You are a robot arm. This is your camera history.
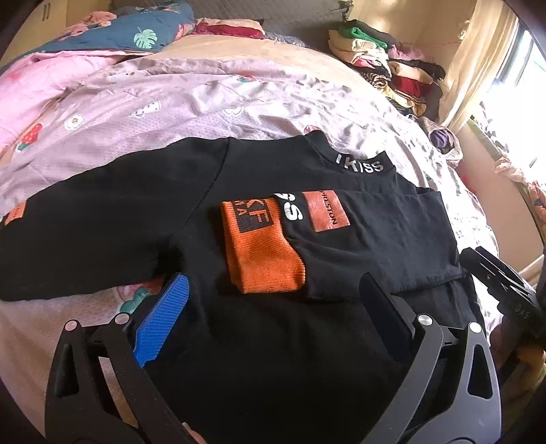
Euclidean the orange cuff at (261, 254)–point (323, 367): 10.0 cm
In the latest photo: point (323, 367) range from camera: 11.8 cm
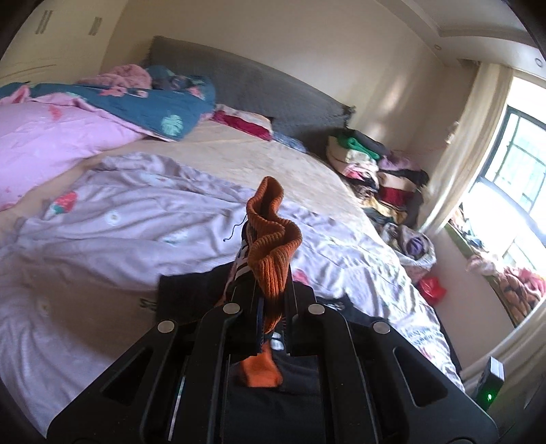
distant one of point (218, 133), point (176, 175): point (218, 133)
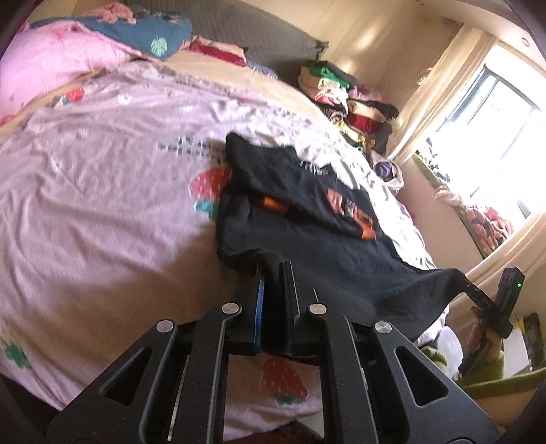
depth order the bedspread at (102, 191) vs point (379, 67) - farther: point (379, 67)
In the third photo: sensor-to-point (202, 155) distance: 32.9 cm
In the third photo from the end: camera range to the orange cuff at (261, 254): 16.2 cm
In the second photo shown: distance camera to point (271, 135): 161.7 cm
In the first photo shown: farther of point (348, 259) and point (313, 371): point (348, 259)
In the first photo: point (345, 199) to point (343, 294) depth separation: 6.9 cm
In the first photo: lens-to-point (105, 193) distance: 15.4 cm
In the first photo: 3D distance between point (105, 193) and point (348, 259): 23.6 cm
